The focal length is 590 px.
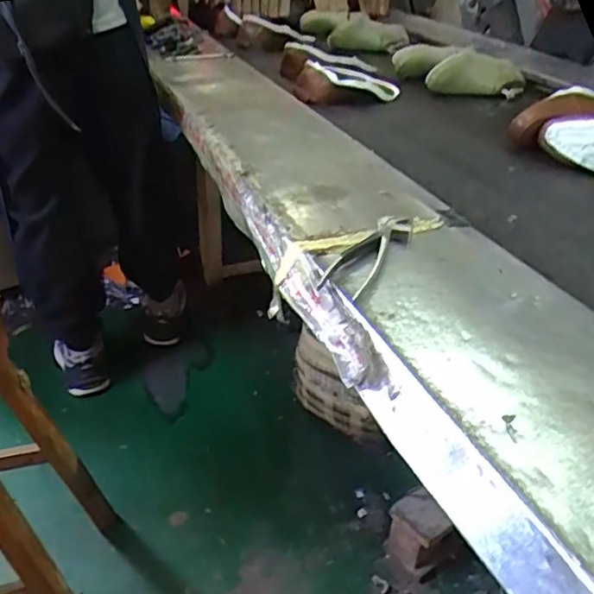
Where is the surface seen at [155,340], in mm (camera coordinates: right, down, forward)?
(-347, 107, 1461)

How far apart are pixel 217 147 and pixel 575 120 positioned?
621 millimetres

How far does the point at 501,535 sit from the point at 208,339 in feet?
3.933

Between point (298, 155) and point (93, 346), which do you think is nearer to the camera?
point (298, 155)

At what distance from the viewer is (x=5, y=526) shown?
0.720 m

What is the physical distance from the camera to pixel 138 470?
4.081ft

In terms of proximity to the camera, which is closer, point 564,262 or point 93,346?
point 564,262

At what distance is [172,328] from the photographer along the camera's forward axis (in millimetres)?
1485

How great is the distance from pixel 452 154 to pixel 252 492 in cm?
78.4

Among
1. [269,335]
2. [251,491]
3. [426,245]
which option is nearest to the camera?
[426,245]

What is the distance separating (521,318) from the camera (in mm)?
573

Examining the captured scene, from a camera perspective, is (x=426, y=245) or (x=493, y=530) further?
(x=426, y=245)

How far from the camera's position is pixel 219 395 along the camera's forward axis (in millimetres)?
1463

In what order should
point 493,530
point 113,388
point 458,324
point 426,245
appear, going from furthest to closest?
point 113,388, point 426,245, point 458,324, point 493,530

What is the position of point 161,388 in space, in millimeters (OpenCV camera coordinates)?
(-325, 218, 1421)

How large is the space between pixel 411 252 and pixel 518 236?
20.7 centimetres

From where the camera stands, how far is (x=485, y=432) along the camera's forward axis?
0.452 metres

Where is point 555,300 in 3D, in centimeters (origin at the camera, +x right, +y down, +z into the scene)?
(26.2, 0.4, 60.2)

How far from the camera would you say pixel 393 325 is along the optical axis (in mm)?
571

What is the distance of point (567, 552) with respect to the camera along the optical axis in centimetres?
36.2

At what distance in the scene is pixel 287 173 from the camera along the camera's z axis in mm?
850

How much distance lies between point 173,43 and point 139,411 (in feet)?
2.722

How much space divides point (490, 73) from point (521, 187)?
54.5 centimetres
